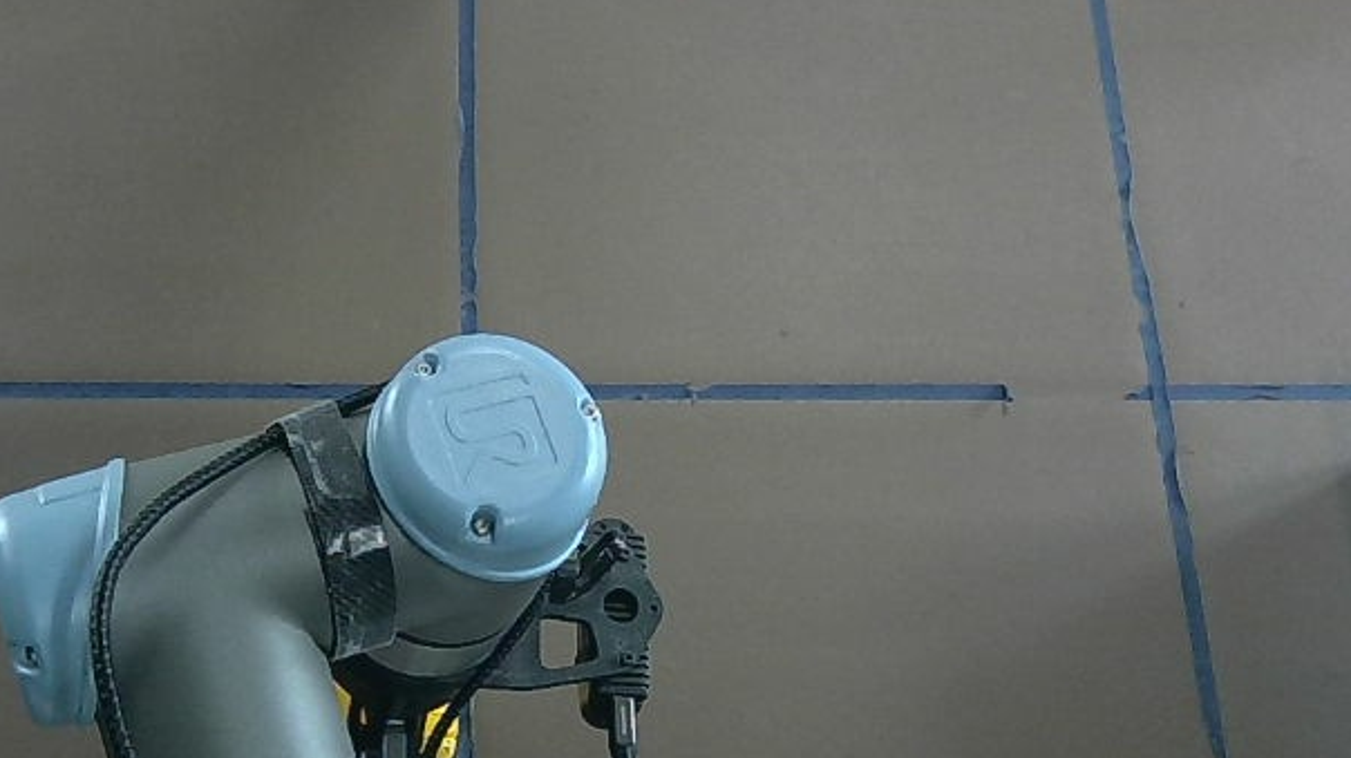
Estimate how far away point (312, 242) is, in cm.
93.3
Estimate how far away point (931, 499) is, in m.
0.881
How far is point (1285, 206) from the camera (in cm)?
94.3
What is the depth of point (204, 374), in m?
0.902
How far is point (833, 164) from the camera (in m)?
0.956
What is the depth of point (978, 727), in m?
0.829
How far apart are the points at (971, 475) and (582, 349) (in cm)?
23.3
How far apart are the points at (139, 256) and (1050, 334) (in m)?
0.539
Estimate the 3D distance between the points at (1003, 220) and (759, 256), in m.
0.150
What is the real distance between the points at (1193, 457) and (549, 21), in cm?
47.1
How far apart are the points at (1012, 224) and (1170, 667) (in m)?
0.283
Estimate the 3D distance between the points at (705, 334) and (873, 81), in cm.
21.2
